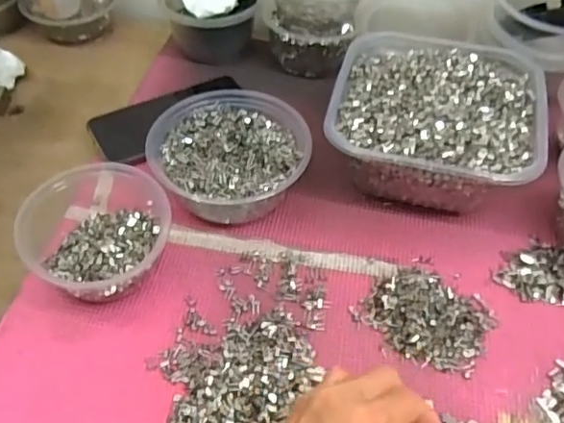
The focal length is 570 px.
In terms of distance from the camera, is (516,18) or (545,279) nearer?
(545,279)

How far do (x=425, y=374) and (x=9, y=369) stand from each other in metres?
0.297

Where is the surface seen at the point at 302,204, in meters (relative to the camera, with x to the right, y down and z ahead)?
(0.018, -0.006, 0.509)

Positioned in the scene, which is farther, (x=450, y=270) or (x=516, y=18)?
(x=516, y=18)

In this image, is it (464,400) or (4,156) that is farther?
(4,156)

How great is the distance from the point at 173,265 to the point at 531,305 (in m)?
0.283

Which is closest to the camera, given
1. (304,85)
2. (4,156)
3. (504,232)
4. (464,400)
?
(464,400)

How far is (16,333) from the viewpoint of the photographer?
418 millimetres

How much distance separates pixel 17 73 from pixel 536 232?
553mm

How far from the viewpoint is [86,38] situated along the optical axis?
674mm

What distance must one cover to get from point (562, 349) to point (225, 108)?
33.5 centimetres

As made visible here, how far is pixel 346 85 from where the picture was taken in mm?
510

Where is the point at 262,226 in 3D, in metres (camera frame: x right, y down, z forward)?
(-0.017, 0.013, 0.490)

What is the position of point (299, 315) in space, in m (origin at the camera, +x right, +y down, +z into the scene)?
(0.013, 0.079, 0.432)

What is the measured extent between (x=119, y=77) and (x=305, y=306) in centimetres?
36.6

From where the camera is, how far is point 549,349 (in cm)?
42.1

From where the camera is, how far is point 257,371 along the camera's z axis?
15.64 inches

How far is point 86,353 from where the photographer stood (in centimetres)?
41.2

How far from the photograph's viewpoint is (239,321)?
426mm

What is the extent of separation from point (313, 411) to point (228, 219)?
202 mm

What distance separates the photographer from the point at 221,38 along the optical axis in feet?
2.101

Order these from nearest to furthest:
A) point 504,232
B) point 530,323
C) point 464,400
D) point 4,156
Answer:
point 464,400, point 530,323, point 504,232, point 4,156

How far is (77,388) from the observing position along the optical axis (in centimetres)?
39.4
